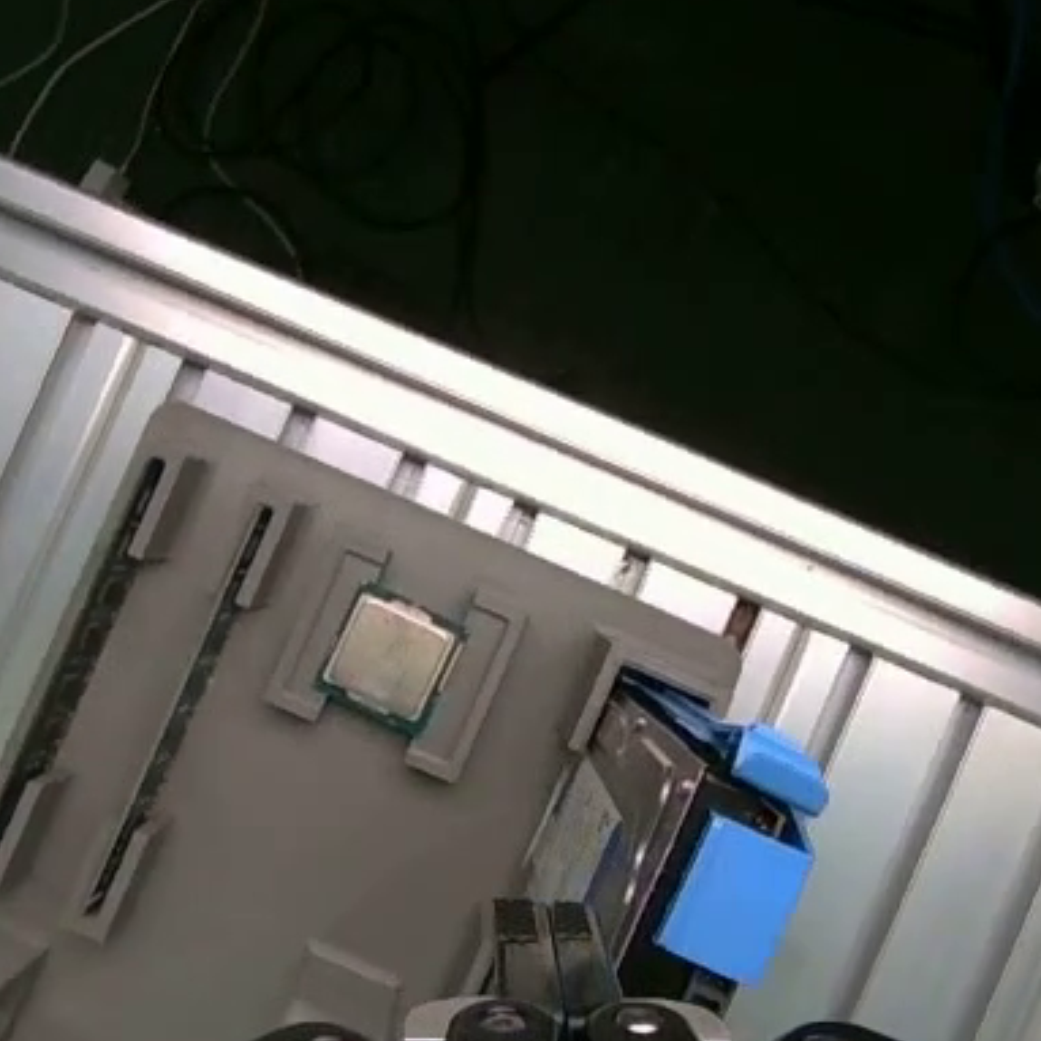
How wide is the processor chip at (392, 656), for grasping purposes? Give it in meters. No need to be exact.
0.03

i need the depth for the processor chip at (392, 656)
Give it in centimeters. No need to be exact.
33

